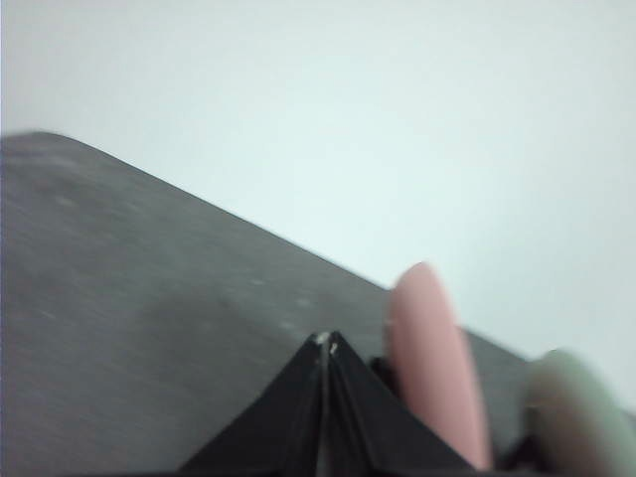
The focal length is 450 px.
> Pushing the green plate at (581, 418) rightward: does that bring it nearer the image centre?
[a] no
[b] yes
a
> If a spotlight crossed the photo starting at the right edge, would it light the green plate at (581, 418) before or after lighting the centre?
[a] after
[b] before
b
